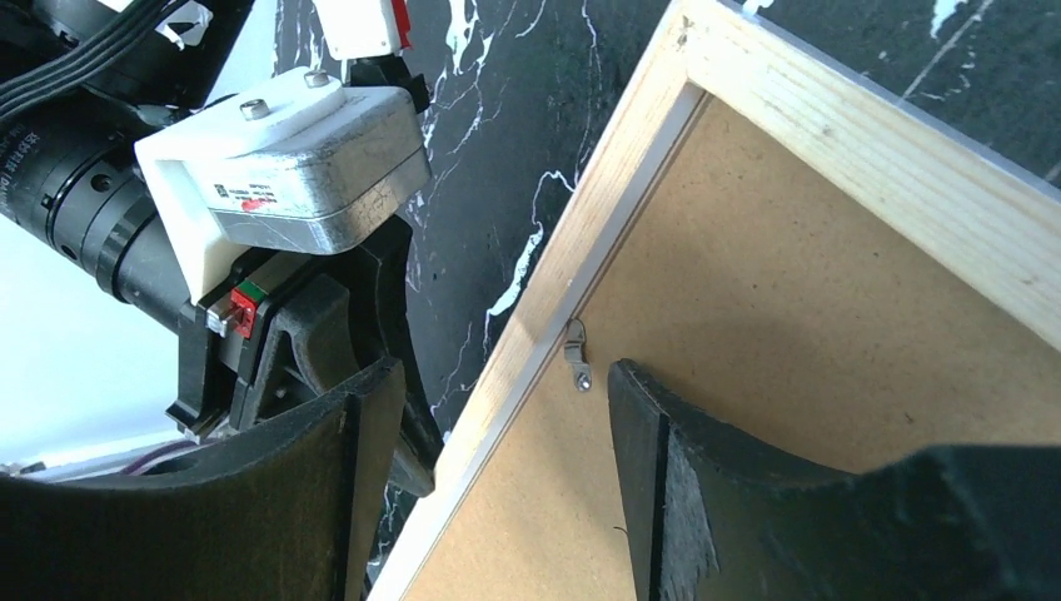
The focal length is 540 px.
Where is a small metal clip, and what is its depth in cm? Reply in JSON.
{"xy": [576, 331], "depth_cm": 16.3}
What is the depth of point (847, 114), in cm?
9.2
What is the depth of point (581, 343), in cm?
16.2
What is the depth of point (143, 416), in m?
0.683
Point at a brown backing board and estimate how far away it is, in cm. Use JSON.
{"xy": [786, 312], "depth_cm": 11.4}
